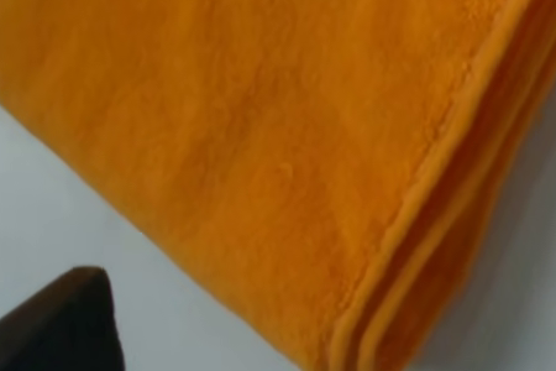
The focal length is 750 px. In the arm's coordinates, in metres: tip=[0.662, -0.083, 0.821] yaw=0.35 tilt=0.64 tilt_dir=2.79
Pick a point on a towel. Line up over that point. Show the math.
Towel: pixel (287, 20)
Going straight down, the gripper lands at: (542, 212)
Gap right in the image ≈ -0.068 m
Gap up in the image ≈ 0.052 m
Image right, in the arm's axes = (cos(yaw), sin(yaw)) = (cos(0.35), sin(0.35)) = (0.939, 0.343)
Image up, in the arm's axes = (-sin(yaw), cos(yaw)) = (-0.343, 0.939)
Move = gap right × image right + gap up × image up = -0.068 × (0.939, 0.343) + 0.052 × (-0.343, 0.939) = (-0.082, 0.026) m
Target = tip + move = (0.662, -0.083) + (-0.082, 0.026) = (0.580, -0.057) m
Distance to move = √((-0.082)² + 0.026²) = 0.086 m
Lined up already (within 0.02 m)? 0.086 ≥ 0.02, so no
